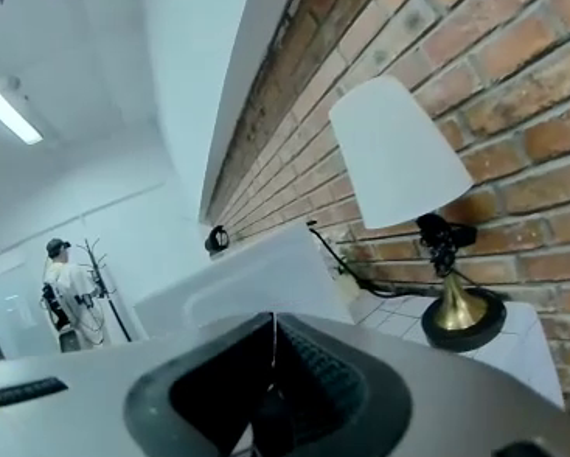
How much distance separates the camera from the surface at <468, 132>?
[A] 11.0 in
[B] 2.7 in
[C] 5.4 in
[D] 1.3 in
[A]
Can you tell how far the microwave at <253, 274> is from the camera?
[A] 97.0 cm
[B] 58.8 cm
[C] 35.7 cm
[C]
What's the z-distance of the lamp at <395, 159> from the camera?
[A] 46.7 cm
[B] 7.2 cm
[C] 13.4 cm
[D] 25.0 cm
[D]
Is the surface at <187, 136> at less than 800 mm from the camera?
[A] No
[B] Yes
[A]
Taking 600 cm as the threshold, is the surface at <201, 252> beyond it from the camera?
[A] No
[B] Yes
[A]
